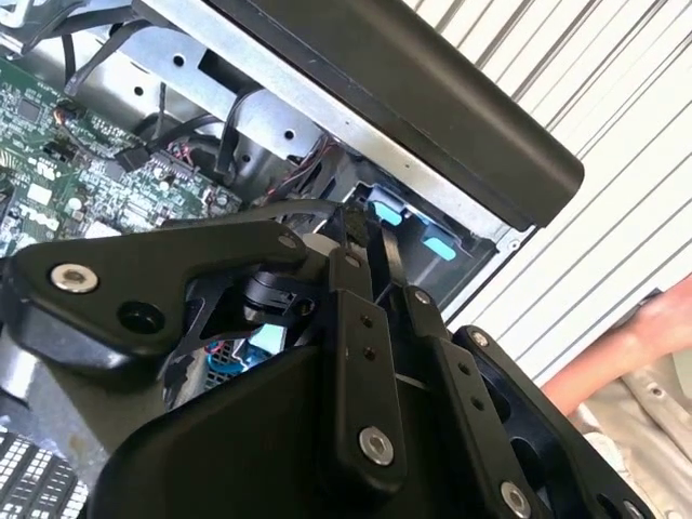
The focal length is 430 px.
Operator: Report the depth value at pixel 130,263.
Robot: Around 3.0 inches.
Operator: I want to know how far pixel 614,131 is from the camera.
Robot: Around 13.3 inches.
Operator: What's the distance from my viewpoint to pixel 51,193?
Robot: Around 11.8 inches.
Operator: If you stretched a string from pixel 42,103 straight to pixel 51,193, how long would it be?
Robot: Around 2.4 inches.
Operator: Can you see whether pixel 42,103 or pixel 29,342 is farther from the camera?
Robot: Pixel 42,103.
